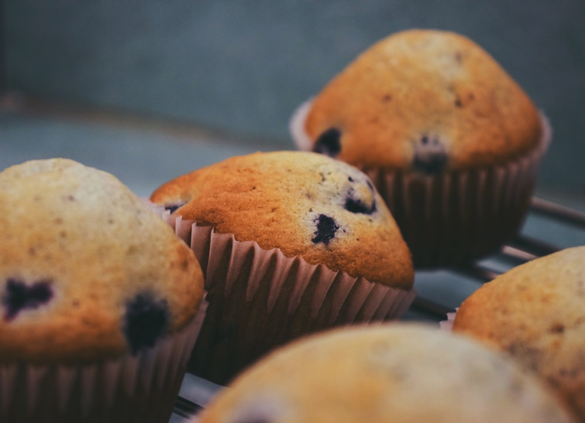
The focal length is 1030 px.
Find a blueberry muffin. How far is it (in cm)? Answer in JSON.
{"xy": [286, 252], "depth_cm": 25.7}
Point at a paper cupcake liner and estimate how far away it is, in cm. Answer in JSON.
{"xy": [271, 299], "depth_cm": 26.5}
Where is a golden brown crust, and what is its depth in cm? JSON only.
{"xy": [296, 211], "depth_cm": 26.2}
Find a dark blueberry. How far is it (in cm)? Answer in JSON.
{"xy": [144, 321], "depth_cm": 22.2}
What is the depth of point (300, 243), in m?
0.257
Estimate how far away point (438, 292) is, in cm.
37.4
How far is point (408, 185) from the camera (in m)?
0.323
